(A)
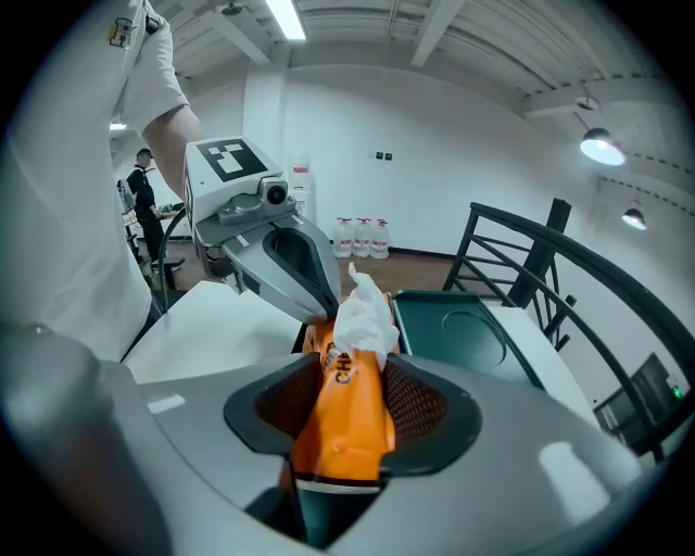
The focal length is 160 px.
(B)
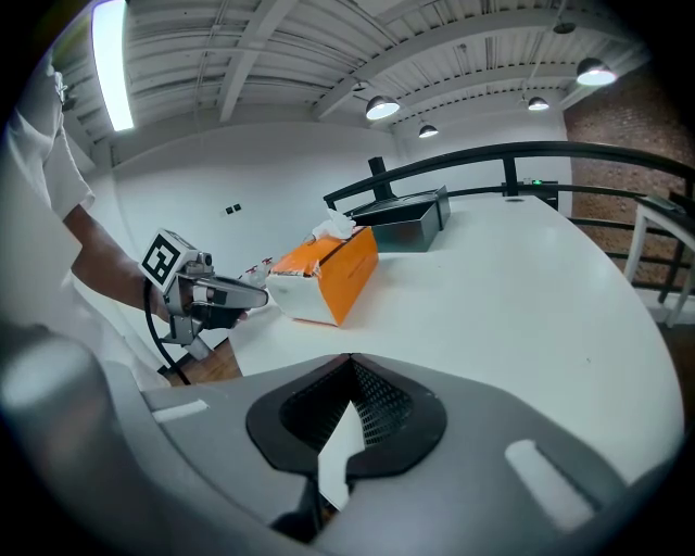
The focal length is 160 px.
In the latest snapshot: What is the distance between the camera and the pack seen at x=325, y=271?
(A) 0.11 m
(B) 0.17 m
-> (B)
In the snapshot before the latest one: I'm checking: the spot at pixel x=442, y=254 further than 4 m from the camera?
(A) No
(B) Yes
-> (A)
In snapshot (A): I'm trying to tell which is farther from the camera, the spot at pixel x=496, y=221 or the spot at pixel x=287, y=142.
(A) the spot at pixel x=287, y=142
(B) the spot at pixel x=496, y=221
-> (A)
